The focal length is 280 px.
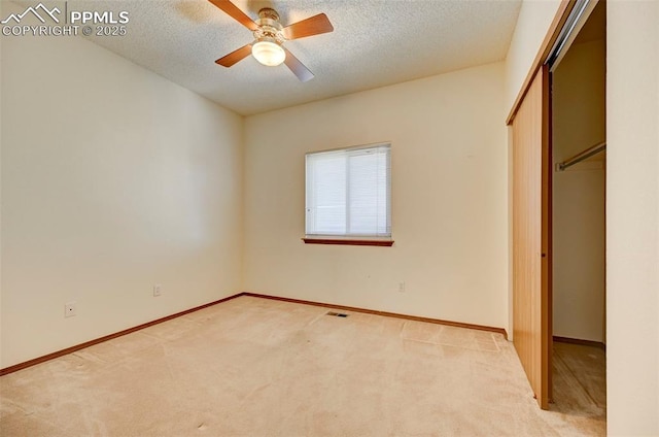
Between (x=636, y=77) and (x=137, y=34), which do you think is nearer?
(x=636, y=77)

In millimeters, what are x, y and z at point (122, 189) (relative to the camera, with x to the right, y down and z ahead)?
(-1927, -273, 2631)

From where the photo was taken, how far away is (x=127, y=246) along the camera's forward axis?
8.78ft

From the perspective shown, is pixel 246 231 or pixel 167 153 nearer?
pixel 167 153

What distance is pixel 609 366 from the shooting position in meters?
0.89

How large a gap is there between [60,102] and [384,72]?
2.82 meters

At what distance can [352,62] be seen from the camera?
2.71 meters

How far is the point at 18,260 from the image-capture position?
2004 millimetres

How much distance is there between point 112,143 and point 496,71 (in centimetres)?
364

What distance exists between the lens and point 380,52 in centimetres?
255

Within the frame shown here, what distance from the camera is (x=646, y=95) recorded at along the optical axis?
0.71 meters

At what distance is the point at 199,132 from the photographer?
3.45m

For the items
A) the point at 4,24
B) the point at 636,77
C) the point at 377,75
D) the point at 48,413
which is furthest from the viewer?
the point at 377,75

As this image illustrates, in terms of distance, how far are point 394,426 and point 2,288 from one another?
8.80ft

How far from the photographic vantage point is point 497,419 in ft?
4.97

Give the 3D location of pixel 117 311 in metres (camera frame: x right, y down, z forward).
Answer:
(-1.94, 0.86, 2.60)

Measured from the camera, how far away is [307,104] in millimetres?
3676

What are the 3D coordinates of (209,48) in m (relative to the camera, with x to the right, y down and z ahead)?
(-1.06, -1.49, 2.50)

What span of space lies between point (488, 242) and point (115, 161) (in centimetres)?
357

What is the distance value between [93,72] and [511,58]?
3.56m

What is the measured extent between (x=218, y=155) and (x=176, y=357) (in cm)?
246

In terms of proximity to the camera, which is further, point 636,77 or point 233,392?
point 233,392

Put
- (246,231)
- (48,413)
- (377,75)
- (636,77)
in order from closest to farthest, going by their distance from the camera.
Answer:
(636,77) < (48,413) < (377,75) < (246,231)
